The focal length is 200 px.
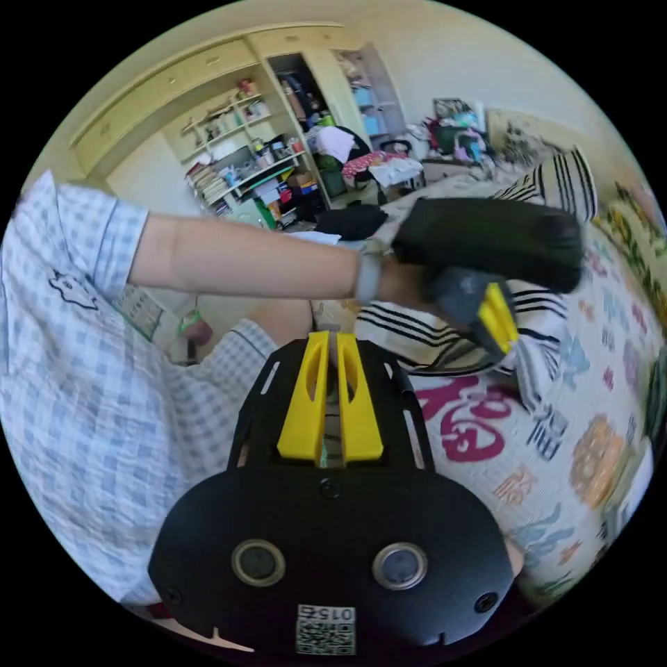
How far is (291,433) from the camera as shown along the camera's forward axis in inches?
2.56

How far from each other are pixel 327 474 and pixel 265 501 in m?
0.019

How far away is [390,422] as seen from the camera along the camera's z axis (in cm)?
6.8

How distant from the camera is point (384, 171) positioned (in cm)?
104.8

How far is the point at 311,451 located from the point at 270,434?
1.6 cm

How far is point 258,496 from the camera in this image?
42 millimetres

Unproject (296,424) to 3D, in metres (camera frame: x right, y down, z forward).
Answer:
(-0.015, 0.031, 0.068)

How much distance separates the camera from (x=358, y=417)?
0.070 meters

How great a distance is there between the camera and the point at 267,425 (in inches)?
2.64

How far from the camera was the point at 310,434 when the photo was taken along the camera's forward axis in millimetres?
65

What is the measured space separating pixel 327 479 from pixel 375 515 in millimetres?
17

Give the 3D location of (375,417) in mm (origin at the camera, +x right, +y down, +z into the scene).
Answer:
(15, 29, 70)

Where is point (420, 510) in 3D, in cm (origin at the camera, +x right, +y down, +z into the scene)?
(2.2, 4.5, 3.8)

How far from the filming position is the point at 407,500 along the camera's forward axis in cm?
4.1

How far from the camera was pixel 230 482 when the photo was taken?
0.044 m
